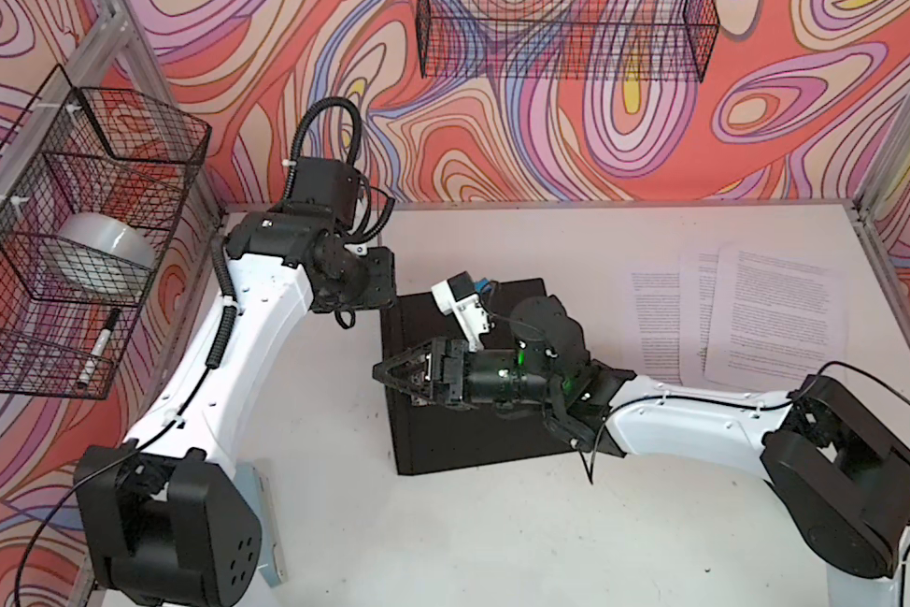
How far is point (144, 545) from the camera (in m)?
0.46
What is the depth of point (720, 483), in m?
0.91
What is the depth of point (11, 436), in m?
0.77
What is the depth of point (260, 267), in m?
0.55
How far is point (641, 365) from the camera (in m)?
1.02
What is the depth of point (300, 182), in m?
0.65
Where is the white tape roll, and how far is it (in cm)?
(120, 237), 75.7 cm
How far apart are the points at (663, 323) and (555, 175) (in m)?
0.34
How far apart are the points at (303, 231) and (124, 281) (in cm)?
29.3
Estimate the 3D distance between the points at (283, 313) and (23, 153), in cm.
44.3
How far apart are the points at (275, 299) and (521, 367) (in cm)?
26.7
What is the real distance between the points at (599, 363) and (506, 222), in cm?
58.9
